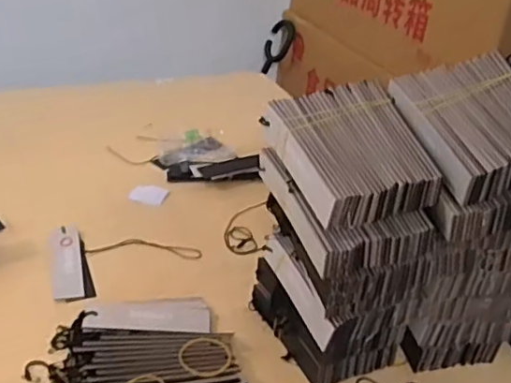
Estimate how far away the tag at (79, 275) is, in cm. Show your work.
Edge pixels: (50, 251), (201, 257)
True span ≈ 18.1 cm
Span in the image = √((201 - 50)² + (257 - 251)²) = 151 px
Focal length ≈ 590 px
Distance from the camera = focal length · true span / span in the image = 590 · 18.1 / 151 = 70.7 cm
